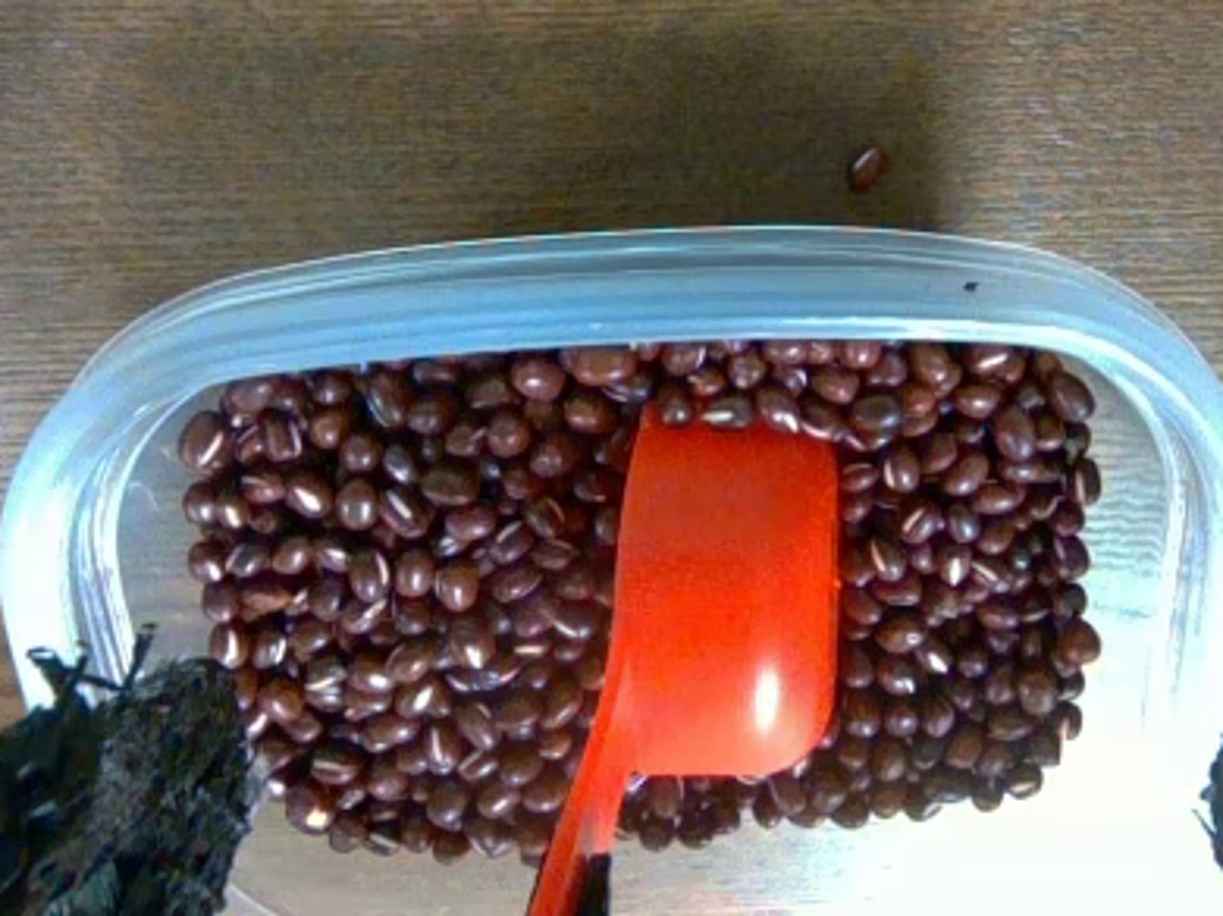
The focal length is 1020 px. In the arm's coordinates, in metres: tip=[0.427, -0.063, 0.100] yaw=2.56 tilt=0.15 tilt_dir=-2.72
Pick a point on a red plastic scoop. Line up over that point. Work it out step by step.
Red plastic scoop: pixel (725, 635)
Where the gripper would land: (720, 503)
Gap right in the picture ≈ 0.000 m
Gap up in the picture ≈ -0.017 m
Picture right, in the arm's axes = (cos(yaw), sin(yaw)) = (cos(2.56), sin(2.56)) = (-0.836, 0.549)
Picture up, in the arm's axes = (-sin(yaw), cos(yaw)) = (-0.549, -0.836)
Move = gap right · picture right + gap up · picture up = 0.000 · (-0.836, 0.549) + (-0.017) · (-0.549, -0.836) = (0.009, 0.014) m
New position = tip + move = (0.427, -0.063) + (0.009, 0.014) = (0.436, -0.049) m
Length of the move = √(0.009² + 0.014²) = 0.017 m
Lined up before the move (within 0.02 m)? 0.017 < 0.02, so yes
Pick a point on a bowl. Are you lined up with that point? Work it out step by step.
Bowl: pixel (1102, 842)
Where the gripper would land: (720, 503)
Gap right in the picture ≈ 0.095 m
Gap up in the picture ≈ -0.124 m
Picture right, in the arm's axes = (cos(yaw), sin(yaw)) = (cos(2.56), sin(2.56)) = (-0.836, 0.549)
Picture up, in the arm's axes = (-sin(yaw), cos(yaw)) = (-0.549, -0.836)
Move = gap right · picture right + gap up · picture up = 0.095 · (-0.836, 0.549) + (-0.124) · (-0.549, -0.836) = (-0.011, 0.156) m
New position = tip + move = (0.427, -0.063) + (-0.011, 0.156) = (0.416, 0.093) m
Length of the move = √((-0.011)² + 0.156²) = 0.156 m
Lined up (within 0.02 m)? 0.156 ≥ 0.02, so no
